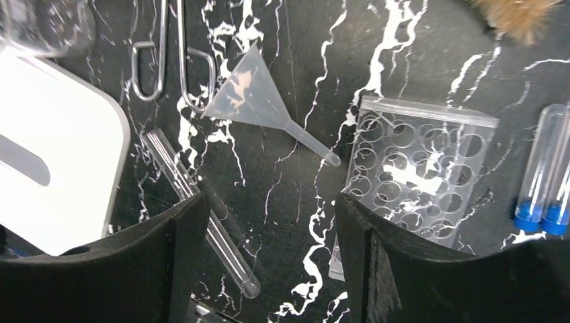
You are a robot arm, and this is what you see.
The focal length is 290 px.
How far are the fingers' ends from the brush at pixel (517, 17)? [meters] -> approximately 0.168 meters
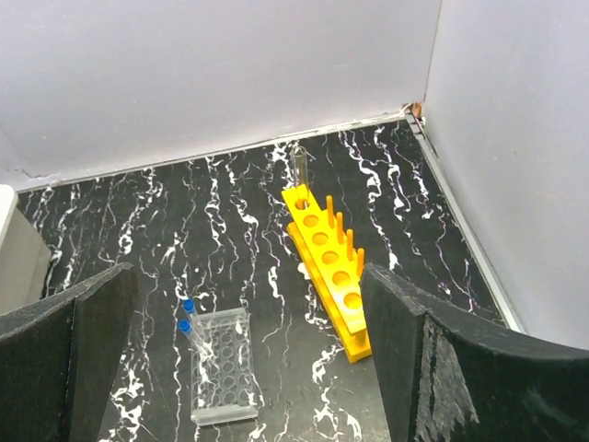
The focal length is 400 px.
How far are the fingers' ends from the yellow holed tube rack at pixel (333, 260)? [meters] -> approximately 0.367 meters
